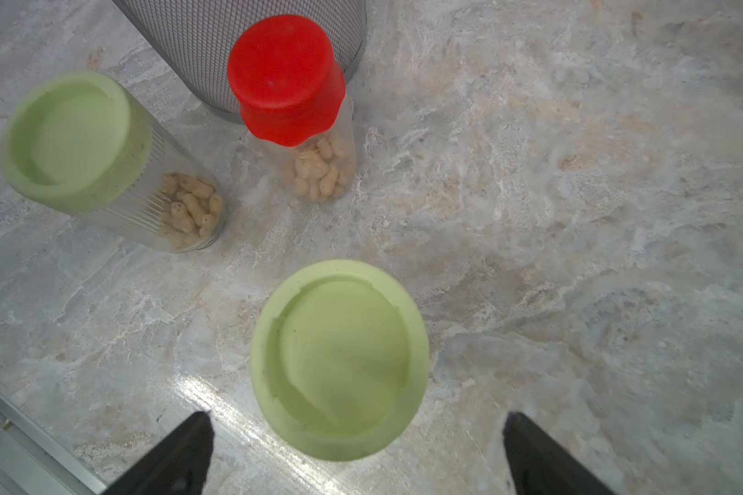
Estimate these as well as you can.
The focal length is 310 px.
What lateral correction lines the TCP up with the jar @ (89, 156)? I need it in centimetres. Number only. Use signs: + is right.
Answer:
-15.9
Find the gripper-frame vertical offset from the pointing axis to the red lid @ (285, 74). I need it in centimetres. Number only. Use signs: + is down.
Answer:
-9.5
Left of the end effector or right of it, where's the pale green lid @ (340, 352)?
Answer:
left
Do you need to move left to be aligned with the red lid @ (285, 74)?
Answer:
Yes.
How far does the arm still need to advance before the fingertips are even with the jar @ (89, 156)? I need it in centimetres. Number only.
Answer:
11.9
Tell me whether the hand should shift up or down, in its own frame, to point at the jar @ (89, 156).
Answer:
up
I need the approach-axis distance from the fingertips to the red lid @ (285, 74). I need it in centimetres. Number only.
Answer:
14.5
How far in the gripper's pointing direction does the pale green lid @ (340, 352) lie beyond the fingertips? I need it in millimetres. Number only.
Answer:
44
